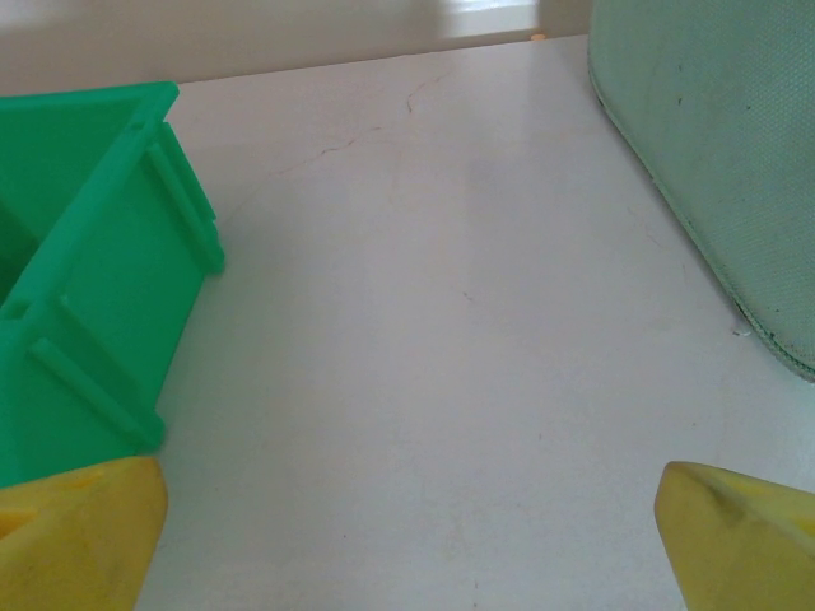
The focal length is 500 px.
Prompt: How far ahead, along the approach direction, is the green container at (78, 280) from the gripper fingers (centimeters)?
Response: 6.3 cm

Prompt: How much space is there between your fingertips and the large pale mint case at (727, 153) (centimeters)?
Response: 18.1 cm

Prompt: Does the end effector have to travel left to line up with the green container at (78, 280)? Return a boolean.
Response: true

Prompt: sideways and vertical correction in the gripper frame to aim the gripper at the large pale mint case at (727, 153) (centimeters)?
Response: 12.1 cm right, 3.9 cm up

